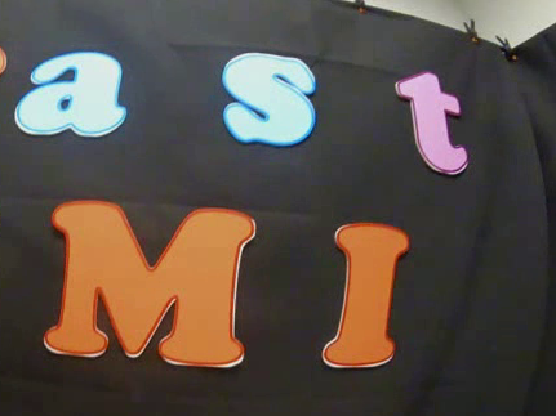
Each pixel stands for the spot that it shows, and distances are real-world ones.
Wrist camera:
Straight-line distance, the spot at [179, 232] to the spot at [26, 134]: 388 mm.
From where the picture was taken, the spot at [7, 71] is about 753 mm away.
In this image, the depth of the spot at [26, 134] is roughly 721 mm.
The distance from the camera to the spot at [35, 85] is 756 mm.
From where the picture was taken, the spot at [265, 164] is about 795 mm away.
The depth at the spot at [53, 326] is 644 mm.
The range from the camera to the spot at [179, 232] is 724 mm.
